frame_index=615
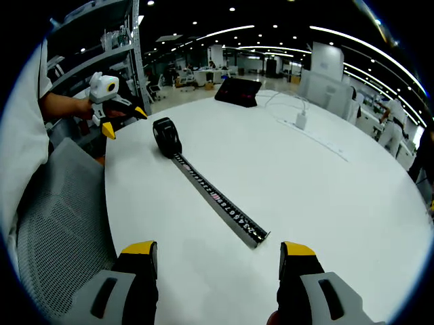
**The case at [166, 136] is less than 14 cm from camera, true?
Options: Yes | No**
No

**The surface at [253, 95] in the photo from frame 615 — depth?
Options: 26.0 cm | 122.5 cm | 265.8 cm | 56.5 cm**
56.5 cm

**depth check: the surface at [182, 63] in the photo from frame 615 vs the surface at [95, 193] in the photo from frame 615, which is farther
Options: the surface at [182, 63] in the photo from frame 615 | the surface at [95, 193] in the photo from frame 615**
the surface at [182, 63] in the photo from frame 615

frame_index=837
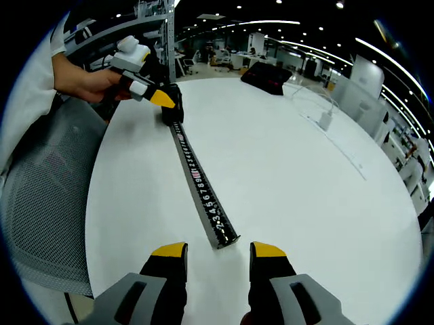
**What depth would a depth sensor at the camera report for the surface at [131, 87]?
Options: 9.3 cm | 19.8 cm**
19.8 cm

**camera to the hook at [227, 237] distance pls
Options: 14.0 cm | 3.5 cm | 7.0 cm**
14.0 cm

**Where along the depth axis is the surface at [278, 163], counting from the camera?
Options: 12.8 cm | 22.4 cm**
22.4 cm

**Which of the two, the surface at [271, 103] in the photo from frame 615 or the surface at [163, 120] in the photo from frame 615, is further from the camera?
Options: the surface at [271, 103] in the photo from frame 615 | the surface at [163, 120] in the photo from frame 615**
the surface at [271, 103] in the photo from frame 615

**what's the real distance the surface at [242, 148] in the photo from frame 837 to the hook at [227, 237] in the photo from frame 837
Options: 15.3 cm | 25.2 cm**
15.3 cm

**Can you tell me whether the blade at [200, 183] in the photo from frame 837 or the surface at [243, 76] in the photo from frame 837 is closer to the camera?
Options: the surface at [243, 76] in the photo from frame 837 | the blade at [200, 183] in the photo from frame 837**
the blade at [200, 183] in the photo from frame 837

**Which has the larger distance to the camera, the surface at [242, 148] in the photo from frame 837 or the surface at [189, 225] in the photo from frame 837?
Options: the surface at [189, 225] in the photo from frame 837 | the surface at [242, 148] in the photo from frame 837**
the surface at [242, 148] in the photo from frame 837

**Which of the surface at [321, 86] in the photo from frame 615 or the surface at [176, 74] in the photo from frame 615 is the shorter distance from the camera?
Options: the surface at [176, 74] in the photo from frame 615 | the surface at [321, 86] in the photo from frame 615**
the surface at [321, 86] in the photo from frame 615

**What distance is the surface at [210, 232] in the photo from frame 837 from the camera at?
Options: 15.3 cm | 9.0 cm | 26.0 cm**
15.3 cm

